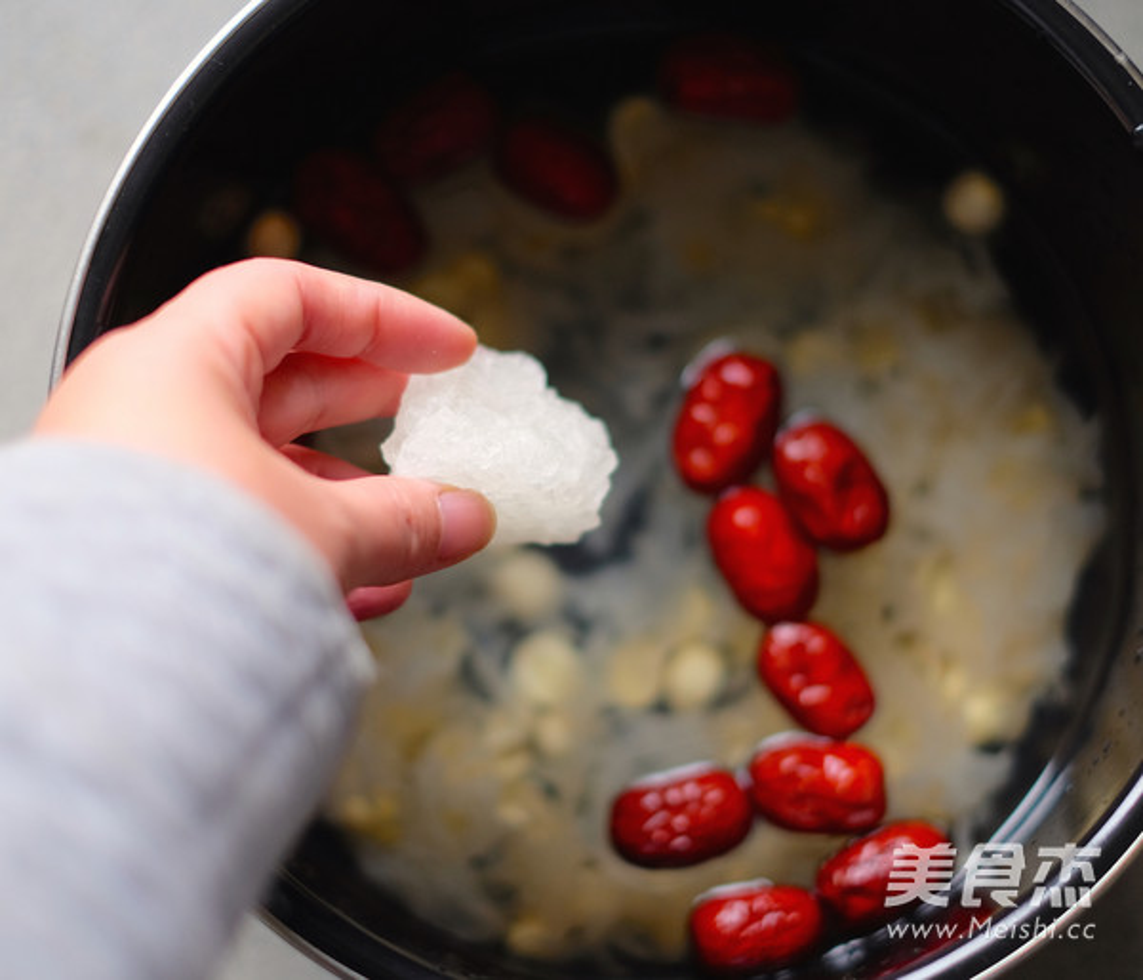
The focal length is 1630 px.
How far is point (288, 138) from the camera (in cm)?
37.7
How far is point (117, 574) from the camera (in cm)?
22.0
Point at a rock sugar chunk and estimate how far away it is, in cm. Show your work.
Pixel: (507, 445)
Edges: (406, 389), (602, 498)
Span in pixels = sqrt((602 - 406)^2 + (498 - 389)^2) = 224 px
Real span ≈ 4.7 cm
Distance = focal length * real span / span in pixels = 1630 * 4.7 / 224 = 34.2 cm
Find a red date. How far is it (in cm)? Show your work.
Pixel: (871, 872)
Edges: (833, 910), (922, 820)
Span in pixels = sqrt((922 - 833)^2 + (910 - 820)^2) = 127 px
Real span ≈ 2.9 cm
Distance = focal length * real span / span in pixels = 1630 * 2.9 / 127 = 37.2 cm
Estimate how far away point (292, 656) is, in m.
0.231
